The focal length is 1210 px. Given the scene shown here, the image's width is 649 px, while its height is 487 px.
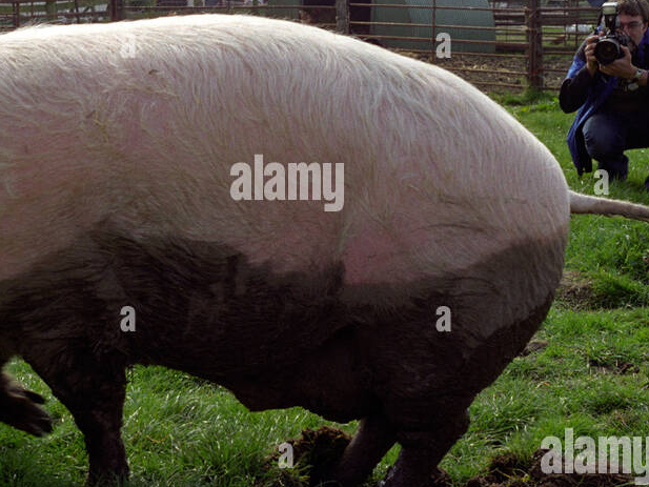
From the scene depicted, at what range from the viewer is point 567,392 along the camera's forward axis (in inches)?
202

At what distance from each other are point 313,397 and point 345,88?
3.32ft

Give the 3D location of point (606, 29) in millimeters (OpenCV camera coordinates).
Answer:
(1817, -1379, 7873)

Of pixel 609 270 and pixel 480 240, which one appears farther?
pixel 609 270

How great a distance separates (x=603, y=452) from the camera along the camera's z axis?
14.8 feet

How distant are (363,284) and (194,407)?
1419 mm

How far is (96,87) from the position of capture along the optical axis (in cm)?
358

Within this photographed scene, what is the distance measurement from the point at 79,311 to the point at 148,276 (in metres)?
0.23

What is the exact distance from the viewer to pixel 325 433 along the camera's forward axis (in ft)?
14.8

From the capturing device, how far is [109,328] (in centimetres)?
363

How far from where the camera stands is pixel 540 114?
1260 cm

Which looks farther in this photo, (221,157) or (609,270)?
(609,270)

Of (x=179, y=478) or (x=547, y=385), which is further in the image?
(x=547, y=385)

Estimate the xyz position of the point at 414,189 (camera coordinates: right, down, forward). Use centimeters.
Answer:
(27, -16, 364)

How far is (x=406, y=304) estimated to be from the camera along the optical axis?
3675 mm

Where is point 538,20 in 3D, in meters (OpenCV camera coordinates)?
(2.53, -2.65, 14.46)

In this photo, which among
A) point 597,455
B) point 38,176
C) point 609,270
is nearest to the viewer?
point 38,176

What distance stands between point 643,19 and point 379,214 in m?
4.97

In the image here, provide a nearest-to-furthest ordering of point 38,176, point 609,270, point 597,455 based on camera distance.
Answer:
1. point 38,176
2. point 597,455
3. point 609,270

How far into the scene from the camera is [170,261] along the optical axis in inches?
140

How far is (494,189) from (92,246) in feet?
4.05

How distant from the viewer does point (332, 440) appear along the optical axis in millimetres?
4486

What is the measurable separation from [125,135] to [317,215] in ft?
2.00
